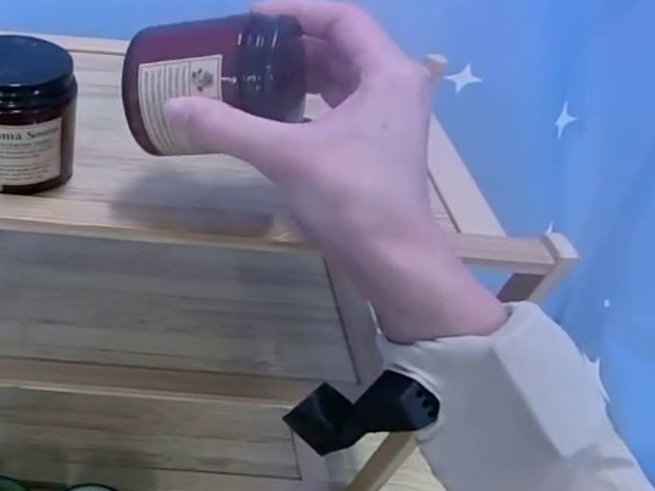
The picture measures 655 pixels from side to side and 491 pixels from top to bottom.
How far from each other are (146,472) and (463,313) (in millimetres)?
334

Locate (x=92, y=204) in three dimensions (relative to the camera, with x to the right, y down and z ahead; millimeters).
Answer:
(-109, -24, 313)

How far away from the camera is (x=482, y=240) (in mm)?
371

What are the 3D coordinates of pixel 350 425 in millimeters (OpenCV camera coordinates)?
(10, 81, 290)

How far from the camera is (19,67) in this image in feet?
0.93

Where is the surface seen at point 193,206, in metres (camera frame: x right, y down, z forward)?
(-0.063, -0.022, 0.332)

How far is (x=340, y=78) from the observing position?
311 millimetres

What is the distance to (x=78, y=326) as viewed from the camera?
428 mm

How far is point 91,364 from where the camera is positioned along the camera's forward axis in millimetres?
409

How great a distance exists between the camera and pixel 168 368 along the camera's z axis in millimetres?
425

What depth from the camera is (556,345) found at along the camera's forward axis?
270 millimetres

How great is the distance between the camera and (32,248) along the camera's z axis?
472 mm

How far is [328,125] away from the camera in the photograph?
0.889ft

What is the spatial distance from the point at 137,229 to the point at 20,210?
0.185ft
